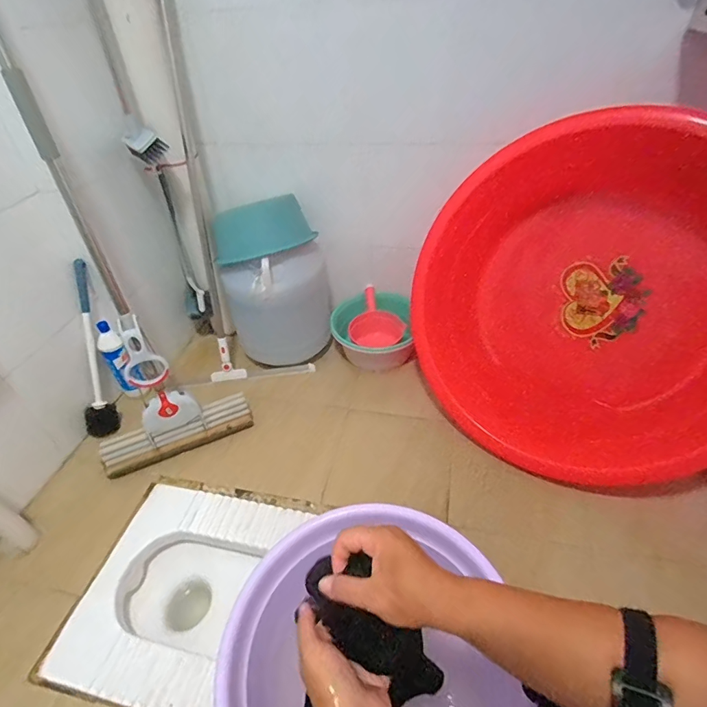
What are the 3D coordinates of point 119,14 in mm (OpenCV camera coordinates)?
(-517, -748, 948)

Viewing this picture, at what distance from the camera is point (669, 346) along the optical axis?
105.0 centimetres

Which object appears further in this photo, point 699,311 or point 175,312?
point 175,312

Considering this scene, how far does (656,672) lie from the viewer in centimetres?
30.8

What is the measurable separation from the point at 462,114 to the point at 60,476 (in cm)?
159.8

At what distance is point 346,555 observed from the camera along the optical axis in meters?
0.401

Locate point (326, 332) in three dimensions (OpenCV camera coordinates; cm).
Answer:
(-8.6, -6.6, 136.0)

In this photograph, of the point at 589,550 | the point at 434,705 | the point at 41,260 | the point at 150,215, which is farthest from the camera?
the point at 150,215

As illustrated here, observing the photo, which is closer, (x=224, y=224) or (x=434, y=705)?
(x=434, y=705)

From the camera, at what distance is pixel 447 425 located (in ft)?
3.801

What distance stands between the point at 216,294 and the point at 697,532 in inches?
51.94

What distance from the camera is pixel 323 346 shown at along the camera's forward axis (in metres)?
1.363

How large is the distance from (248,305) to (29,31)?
0.746 metres

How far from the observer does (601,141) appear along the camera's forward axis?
86.7 centimetres

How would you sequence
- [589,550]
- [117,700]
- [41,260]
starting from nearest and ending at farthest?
1. [117,700]
2. [589,550]
3. [41,260]

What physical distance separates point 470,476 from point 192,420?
0.728m

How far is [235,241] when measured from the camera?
3.986ft

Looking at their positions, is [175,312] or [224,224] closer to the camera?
[224,224]

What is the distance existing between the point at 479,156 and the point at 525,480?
1124 millimetres

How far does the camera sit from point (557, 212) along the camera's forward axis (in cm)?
106.1

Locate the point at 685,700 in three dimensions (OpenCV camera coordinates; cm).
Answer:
(22.8, 23.8, 29.5)

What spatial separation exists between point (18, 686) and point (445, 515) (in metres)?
0.898

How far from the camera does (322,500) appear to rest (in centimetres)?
104.6
